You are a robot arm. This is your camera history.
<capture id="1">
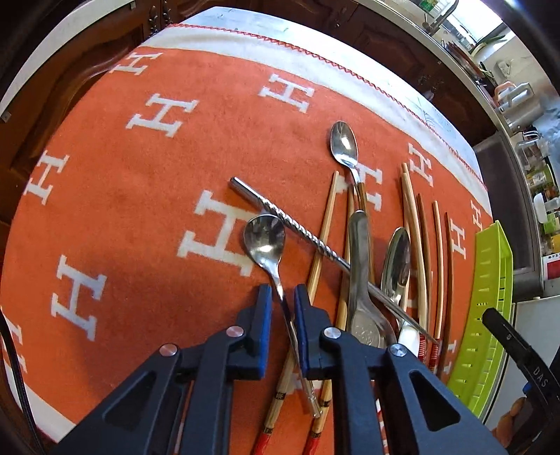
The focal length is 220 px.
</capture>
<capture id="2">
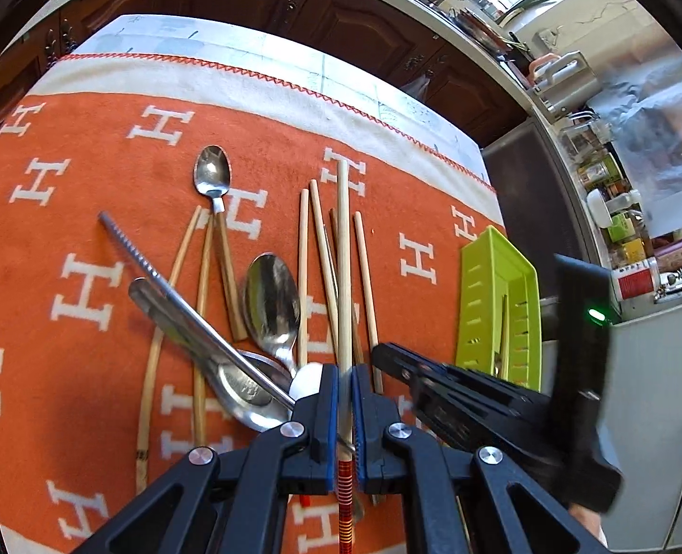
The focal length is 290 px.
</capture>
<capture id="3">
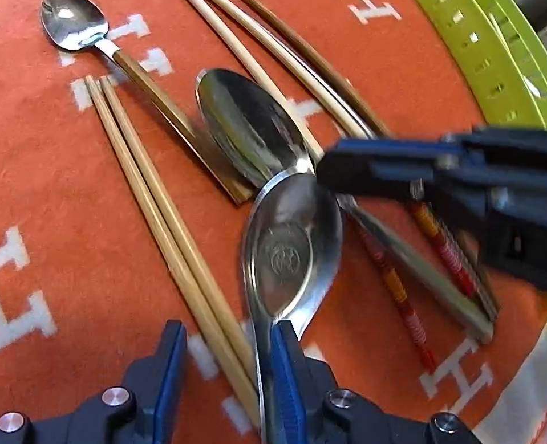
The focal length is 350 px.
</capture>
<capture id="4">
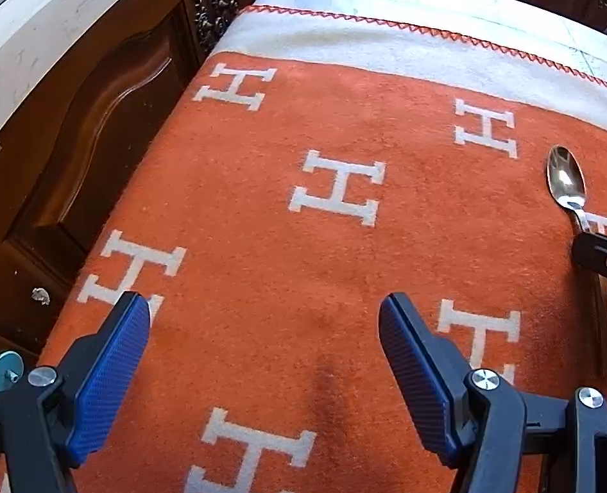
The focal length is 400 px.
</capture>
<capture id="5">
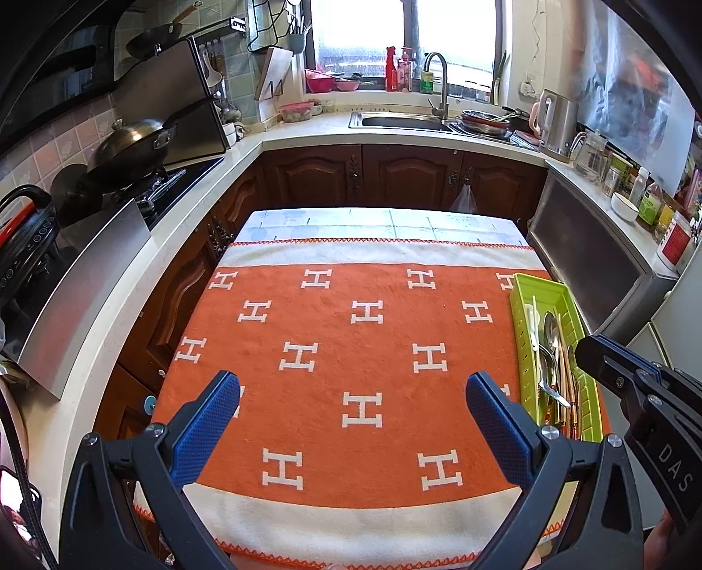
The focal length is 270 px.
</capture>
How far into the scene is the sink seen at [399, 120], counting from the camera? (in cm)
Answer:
100.6 cm
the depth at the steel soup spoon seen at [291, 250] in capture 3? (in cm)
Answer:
13.7 cm
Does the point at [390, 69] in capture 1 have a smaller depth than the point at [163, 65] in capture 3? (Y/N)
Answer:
N
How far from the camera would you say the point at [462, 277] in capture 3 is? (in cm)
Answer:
16.8 cm
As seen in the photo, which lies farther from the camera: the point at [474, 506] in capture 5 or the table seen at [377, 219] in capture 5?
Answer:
the table seen at [377, 219] in capture 5
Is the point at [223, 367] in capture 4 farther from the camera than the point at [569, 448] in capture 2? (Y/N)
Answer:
Y
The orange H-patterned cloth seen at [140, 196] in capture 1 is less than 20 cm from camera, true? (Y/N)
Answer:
Y
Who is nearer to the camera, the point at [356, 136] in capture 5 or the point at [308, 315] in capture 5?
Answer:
the point at [308, 315] in capture 5
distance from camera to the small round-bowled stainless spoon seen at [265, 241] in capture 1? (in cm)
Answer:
12.9 cm
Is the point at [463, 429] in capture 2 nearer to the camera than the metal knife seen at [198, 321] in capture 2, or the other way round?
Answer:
the point at [463, 429] in capture 2
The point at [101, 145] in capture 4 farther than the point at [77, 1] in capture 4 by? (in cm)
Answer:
11.0 cm
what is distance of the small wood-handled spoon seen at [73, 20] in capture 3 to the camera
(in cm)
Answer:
12.7 cm
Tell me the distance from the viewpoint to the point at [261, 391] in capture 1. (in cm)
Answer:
11.1 cm
